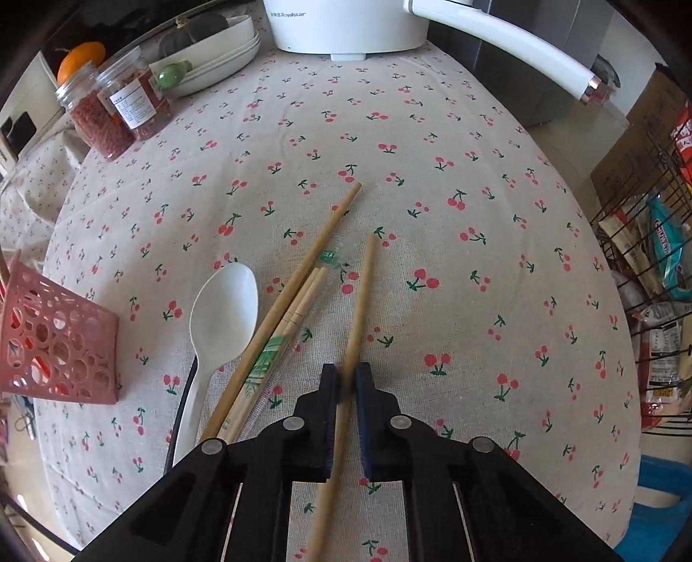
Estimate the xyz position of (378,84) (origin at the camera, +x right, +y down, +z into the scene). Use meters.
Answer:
(0.031, -0.221, 0.199)

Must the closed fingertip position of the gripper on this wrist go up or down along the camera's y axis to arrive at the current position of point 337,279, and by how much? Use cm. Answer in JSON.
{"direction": "up", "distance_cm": 4.9}

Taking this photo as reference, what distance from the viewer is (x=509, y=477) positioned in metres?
0.051

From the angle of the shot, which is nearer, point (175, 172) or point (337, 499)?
point (337, 499)

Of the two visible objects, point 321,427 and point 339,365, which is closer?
point 321,427

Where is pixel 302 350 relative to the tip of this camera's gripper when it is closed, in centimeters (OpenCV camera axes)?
(-2.4, -1.3, 0.0)

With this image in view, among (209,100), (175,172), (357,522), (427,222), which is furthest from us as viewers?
(209,100)

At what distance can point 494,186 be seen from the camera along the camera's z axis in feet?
0.513

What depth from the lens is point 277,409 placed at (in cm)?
12.1

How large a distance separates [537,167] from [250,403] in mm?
273

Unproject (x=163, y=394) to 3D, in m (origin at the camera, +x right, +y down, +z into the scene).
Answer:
(-0.110, 0.054, 0.124)

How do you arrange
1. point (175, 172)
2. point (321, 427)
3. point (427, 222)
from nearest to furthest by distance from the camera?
point (321, 427)
point (427, 222)
point (175, 172)

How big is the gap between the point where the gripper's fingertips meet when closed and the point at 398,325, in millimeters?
35

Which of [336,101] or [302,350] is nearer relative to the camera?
[302,350]

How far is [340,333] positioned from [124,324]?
15.3 centimetres

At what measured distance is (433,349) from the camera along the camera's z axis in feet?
0.416

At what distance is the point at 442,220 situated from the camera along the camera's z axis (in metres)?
0.149

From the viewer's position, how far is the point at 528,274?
136 mm

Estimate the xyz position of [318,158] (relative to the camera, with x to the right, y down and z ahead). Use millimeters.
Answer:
(-21, -103, 168)

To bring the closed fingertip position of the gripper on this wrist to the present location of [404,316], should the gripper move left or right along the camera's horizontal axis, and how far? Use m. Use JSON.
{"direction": "right", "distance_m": 0.028}

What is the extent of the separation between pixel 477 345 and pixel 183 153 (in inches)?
10.87

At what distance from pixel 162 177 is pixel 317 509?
27.1 cm

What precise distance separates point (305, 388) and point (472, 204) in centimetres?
15.0

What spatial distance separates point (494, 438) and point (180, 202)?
0.843 feet

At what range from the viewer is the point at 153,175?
177 millimetres

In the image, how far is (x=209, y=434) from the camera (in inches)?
4.43

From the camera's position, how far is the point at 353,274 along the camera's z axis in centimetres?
14.1
